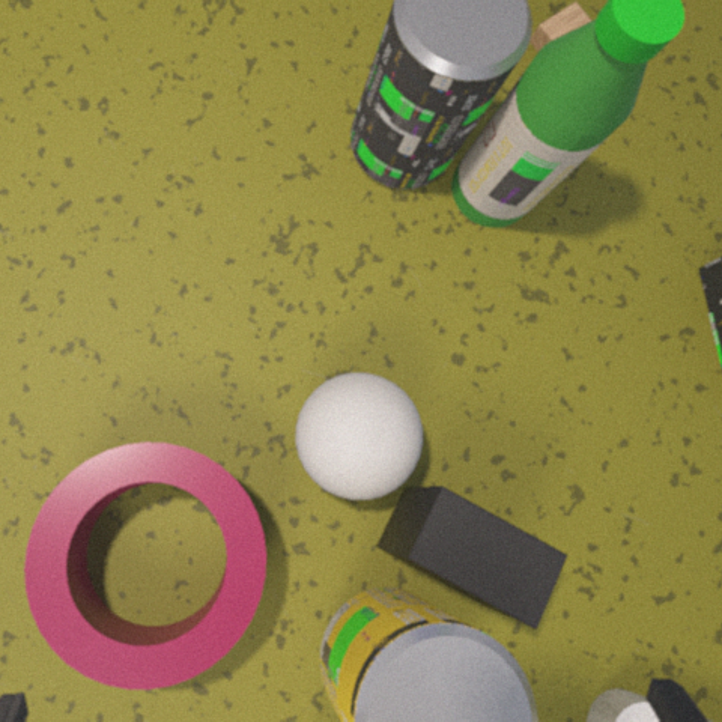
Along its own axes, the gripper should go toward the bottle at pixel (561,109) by 122 millimetres to the right and 75 millimetres up.
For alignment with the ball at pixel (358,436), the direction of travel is right.
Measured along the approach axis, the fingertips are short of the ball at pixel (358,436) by 204 millimetres.
